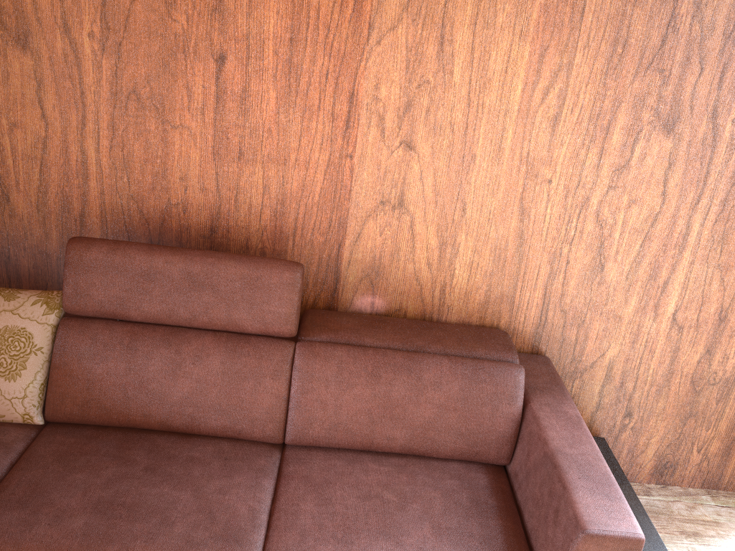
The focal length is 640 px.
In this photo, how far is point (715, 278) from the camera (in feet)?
6.44

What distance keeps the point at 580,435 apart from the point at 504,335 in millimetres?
398

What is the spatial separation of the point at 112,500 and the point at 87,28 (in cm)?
119

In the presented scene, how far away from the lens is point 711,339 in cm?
204

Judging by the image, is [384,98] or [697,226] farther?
[697,226]

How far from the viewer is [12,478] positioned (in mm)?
1475

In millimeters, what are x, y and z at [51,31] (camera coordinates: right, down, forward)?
(-856, -650, 1668)

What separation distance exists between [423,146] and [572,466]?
36.6 inches

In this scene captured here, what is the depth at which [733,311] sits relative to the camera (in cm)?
201

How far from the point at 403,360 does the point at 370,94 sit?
73 cm

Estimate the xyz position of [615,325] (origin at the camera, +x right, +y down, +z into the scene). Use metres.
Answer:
(0.75, 0.15, 2.02)

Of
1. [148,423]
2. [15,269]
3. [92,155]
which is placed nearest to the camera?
[148,423]

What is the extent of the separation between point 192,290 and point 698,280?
1511 millimetres

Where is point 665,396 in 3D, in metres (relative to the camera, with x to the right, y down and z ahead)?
(0.96, 0.39, 2.12)

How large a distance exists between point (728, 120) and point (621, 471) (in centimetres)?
109

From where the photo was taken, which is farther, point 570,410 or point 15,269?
point 15,269

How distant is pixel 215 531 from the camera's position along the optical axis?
1401 millimetres

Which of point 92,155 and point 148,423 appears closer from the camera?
point 148,423

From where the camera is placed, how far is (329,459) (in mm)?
1672

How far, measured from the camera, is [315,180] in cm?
183

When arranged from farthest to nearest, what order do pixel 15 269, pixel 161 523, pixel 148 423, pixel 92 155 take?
pixel 15 269
pixel 92 155
pixel 148 423
pixel 161 523

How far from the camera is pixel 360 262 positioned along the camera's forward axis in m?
1.93

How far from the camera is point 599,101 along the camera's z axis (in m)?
1.76
